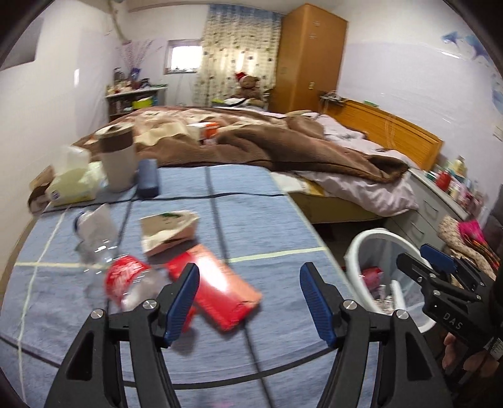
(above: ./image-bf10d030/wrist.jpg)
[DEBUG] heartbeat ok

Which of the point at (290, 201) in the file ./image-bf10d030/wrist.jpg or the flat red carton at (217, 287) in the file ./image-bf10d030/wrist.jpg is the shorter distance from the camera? The flat red carton at (217, 287) in the file ./image-bf10d030/wrist.jpg.
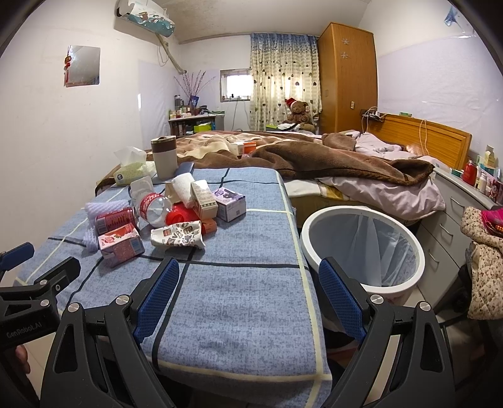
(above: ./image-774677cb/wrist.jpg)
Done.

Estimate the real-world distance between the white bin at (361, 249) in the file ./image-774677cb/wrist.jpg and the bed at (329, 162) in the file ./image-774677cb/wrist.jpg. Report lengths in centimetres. 47.7 cm.
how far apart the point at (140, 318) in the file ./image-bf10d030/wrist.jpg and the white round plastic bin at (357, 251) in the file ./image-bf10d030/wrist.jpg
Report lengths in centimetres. 32.4 cm.
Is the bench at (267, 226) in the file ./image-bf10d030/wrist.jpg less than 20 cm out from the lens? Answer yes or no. No.
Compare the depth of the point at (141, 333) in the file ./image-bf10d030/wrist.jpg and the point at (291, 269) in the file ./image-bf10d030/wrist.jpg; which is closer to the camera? The point at (141, 333) in the file ./image-bf10d030/wrist.jpg.
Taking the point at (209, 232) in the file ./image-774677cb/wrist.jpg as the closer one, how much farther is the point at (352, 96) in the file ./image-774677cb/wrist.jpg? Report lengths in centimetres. 131.9 cm.
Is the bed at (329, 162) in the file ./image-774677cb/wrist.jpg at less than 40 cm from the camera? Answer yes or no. No.
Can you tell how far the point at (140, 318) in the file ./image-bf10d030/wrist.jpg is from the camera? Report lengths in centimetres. 6.2 cm.
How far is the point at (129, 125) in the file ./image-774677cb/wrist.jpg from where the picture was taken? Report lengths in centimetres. 158.5 cm.
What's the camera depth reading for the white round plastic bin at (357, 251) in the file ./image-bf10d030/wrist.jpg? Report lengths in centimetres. 29.0 cm.
